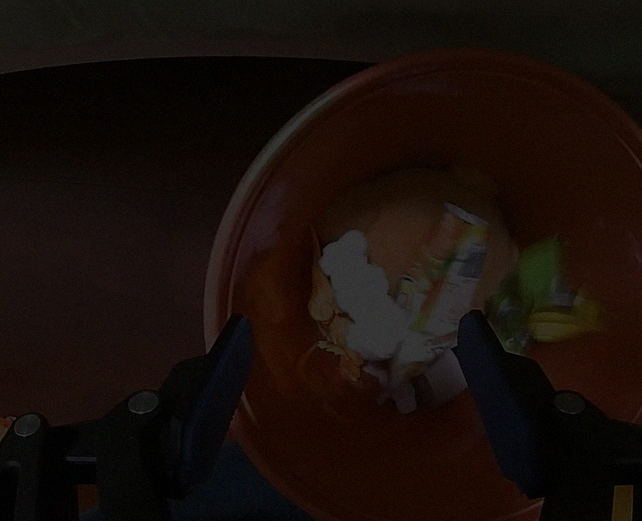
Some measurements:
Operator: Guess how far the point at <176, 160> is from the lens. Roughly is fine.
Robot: 456 millimeters.
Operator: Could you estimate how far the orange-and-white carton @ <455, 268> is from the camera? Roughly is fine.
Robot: 252 millimeters.
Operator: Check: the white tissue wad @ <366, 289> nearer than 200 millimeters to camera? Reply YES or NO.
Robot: NO.
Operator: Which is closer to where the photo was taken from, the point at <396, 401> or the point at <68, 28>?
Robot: The point at <68, 28>.
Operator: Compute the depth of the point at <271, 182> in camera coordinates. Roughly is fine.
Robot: 174 millimeters.
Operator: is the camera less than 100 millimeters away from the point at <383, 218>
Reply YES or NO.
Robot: NO.
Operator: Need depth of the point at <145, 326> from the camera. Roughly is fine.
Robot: 467 millimeters.
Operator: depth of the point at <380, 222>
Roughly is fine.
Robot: 296 millimeters.
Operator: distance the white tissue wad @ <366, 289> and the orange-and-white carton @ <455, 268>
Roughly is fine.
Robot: 60 millimeters.
